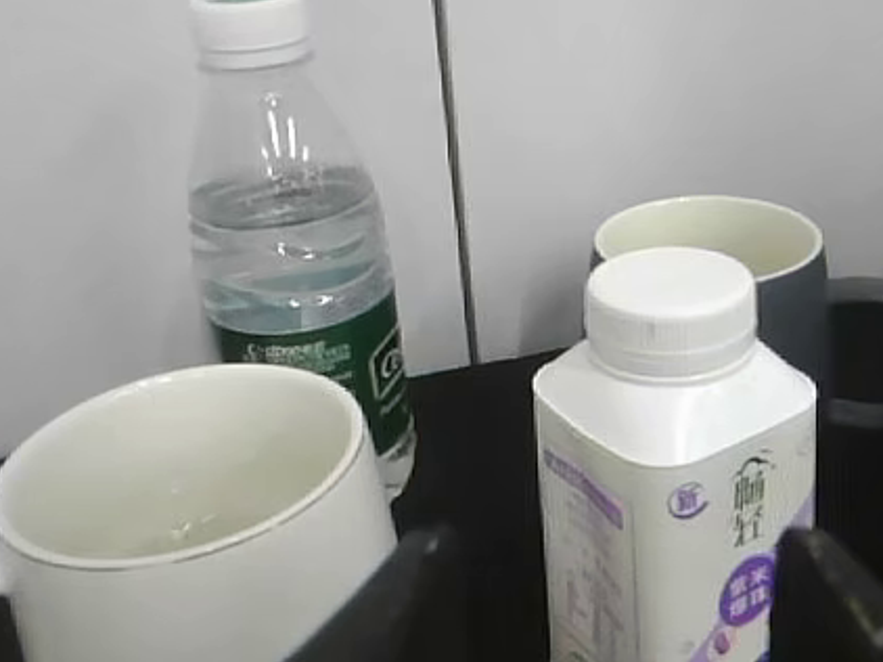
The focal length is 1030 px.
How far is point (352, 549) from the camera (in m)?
0.234
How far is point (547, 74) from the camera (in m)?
0.395
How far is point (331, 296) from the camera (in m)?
0.322
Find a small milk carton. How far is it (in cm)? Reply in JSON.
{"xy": [676, 426], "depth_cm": 21.7}
